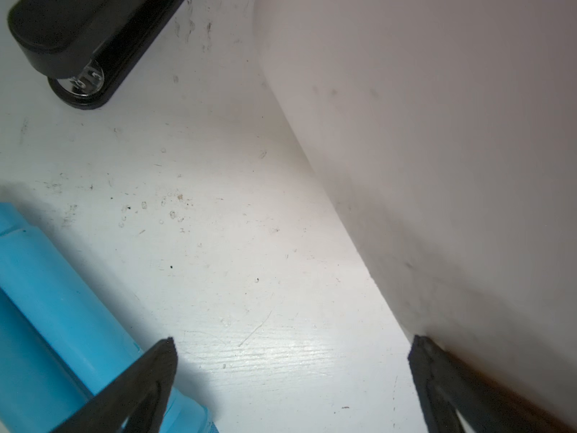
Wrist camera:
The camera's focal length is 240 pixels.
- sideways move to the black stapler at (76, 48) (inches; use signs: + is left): +5.0
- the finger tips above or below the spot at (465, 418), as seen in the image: above
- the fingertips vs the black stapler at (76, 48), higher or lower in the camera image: lower
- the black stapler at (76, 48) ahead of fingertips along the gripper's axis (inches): 4.1
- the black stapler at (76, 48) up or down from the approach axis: up
